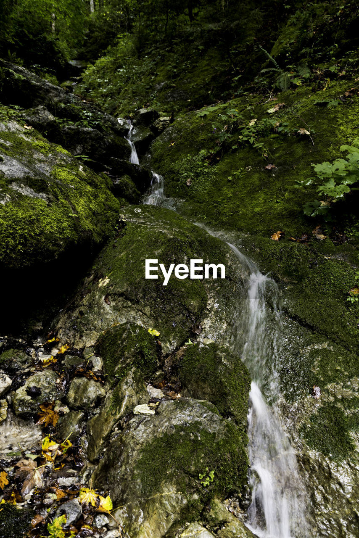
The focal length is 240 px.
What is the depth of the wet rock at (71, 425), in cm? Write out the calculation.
Edge pixels: (73, 410), (73, 439)
Actual size ≈ 31.8 cm
Size in the image = 439 - 410 = 29 px
Depth = focal length × actual size / size in the image = 240 × 31.8 / 29 = 263.2 cm
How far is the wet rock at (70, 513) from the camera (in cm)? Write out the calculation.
Edge pixels: (56, 516), (78, 502)
Actual size ≈ 20.8 cm
Size in the image = √((78 - 56)² + (516 - 502)²) = 26 px
Depth = focal length × actual size / size in the image = 240 × 20.8 / 26 = 192.0 cm
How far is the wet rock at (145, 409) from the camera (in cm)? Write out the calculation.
Edge pixels: (133, 410), (154, 410)
Actual size ≈ 22.9 cm
Size in the image = 154 - 133 = 21 px
Depth = focal length × actual size / size in the image = 240 × 22.9 / 21 = 261.7 cm
